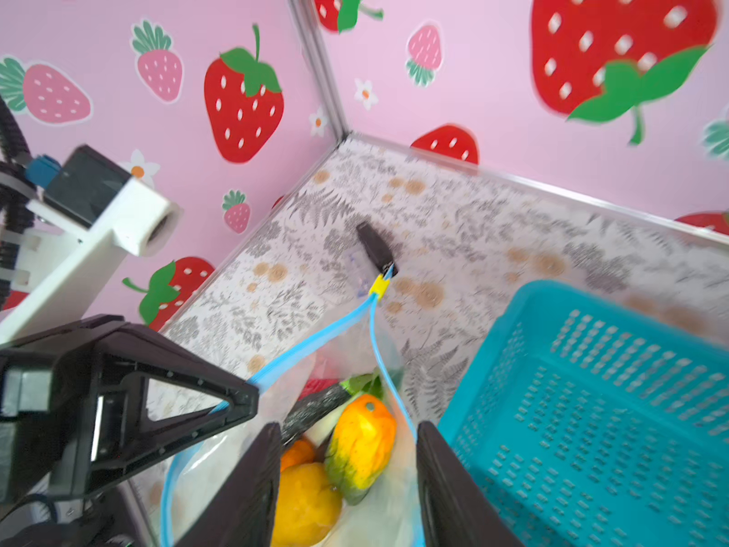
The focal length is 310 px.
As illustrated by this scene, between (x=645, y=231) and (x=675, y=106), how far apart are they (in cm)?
15.0

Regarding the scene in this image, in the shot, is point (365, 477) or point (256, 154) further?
point (256, 154)

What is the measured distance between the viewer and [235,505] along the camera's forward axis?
0.06 metres

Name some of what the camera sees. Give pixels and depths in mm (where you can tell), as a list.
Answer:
- yellow slider [378,286]
- teal perforated basket [626,403]: 356 mm
- green-orange cucumber [317,410]: 336 mm

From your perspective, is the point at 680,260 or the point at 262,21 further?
the point at 262,21

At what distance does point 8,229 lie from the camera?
0.448 ft

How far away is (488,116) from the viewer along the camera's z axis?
0.52m

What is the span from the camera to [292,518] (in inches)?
10.86

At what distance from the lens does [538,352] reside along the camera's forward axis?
39.2cm

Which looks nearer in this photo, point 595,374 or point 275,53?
point 595,374

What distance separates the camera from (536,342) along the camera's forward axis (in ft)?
1.26

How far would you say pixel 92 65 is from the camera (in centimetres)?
39.3

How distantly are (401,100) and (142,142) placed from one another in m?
0.47

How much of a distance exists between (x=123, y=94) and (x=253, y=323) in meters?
0.38

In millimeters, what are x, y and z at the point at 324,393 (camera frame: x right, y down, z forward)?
(-45, 122, 338)

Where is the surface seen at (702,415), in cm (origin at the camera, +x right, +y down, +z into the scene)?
(32.0, 12.6, 31.3)

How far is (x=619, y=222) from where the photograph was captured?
46.4 cm

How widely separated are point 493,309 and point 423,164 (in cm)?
31.6
